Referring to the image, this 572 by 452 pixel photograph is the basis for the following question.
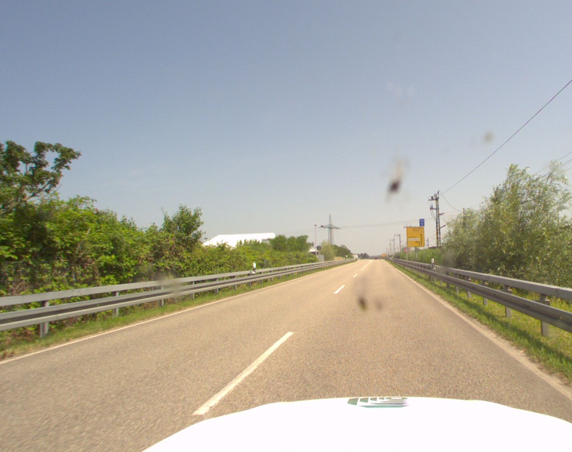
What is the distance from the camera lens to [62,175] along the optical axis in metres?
9.88

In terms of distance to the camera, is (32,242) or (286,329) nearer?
(286,329)

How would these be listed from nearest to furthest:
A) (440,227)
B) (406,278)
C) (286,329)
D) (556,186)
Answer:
1. (286,329)
2. (556,186)
3. (406,278)
4. (440,227)

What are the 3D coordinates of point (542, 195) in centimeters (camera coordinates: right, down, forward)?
(1009, -128, 1285)

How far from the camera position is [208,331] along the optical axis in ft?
26.4

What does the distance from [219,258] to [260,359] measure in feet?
46.5

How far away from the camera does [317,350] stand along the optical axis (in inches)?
233

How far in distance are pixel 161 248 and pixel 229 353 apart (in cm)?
1012

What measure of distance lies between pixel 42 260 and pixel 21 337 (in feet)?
5.98

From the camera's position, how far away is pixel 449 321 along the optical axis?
291 inches

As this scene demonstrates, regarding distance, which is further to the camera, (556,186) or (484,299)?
(556,186)

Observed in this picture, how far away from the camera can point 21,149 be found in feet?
32.3

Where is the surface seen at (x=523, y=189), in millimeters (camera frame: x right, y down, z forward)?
(9996, -1626, 13942)

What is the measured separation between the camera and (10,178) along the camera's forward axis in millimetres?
9667

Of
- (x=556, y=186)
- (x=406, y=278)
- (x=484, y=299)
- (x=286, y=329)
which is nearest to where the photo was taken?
(x=286, y=329)

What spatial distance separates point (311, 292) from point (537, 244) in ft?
30.4

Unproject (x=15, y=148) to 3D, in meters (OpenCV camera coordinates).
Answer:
(-5.62, -1.59, 9.80)

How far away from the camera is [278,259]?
31.4m

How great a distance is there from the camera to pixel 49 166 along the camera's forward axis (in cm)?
994

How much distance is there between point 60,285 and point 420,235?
37.3m

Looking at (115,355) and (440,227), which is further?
(440,227)

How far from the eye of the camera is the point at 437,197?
54.9 m

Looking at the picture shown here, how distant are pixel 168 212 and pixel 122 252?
2916mm
